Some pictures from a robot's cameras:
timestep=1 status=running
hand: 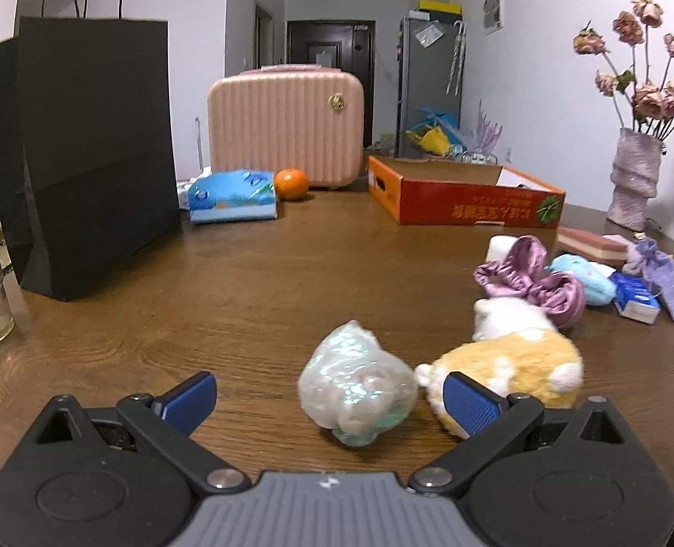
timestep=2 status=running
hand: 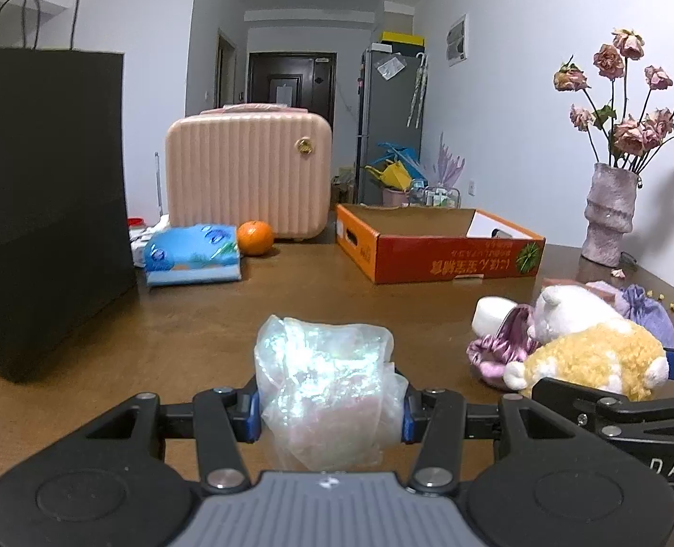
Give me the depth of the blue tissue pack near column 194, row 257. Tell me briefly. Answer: That's 0.444m.
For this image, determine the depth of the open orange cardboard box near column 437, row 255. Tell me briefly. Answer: Maybe 0.500m.
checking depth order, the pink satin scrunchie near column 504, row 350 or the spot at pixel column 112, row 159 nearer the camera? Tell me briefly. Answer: The pink satin scrunchie near column 504, row 350 is in front.
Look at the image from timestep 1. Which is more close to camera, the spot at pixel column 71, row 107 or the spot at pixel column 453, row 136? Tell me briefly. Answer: Looks like the spot at pixel column 71, row 107.
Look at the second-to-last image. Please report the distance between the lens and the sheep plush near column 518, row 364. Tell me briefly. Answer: 0.181m, roughly.
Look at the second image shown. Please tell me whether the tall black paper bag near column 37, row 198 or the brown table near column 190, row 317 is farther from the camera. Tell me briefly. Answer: The farther one is the brown table.
